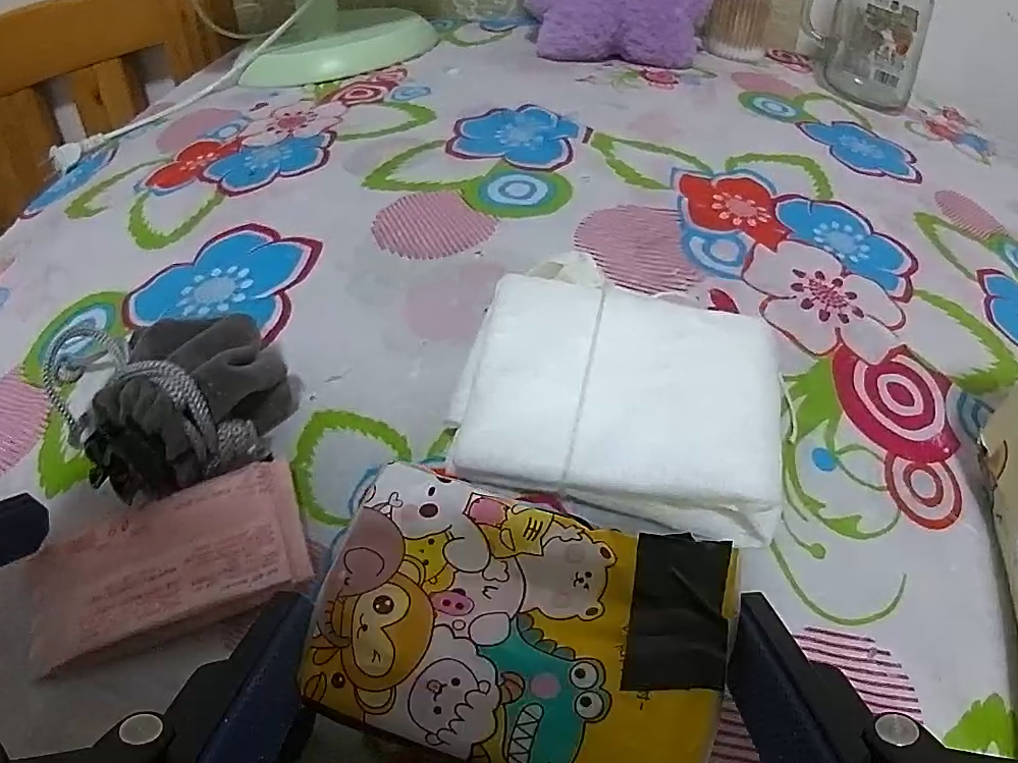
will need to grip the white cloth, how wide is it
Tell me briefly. About 8.4 cm across.
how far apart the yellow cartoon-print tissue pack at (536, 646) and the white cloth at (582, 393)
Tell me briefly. Roughly 7.4 cm.
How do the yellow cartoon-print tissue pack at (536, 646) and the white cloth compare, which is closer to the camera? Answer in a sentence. The yellow cartoon-print tissue pack is in front.
